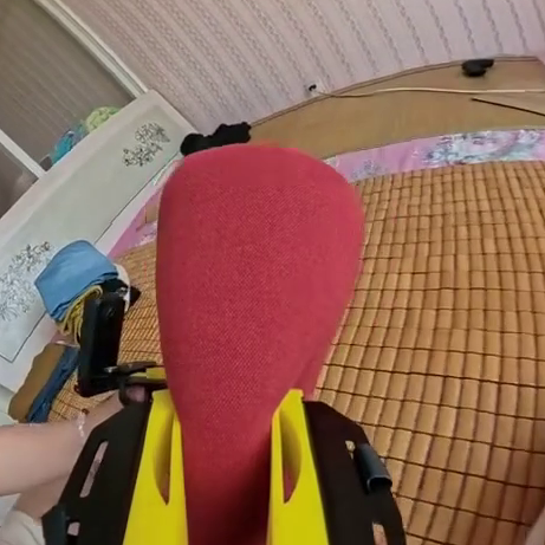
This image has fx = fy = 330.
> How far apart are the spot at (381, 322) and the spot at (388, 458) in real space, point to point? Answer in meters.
Somewhere around 0.232 m.
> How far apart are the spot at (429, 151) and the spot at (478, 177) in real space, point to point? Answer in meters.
Somewhere around 0.212 m.
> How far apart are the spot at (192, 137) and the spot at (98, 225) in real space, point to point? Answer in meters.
Somewhere around 0.850 m.
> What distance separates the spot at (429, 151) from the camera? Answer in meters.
About 0.890 m from the camera.
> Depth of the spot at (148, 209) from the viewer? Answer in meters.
1.839 m, roughly.
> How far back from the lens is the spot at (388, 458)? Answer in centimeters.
37.0 cm or so.
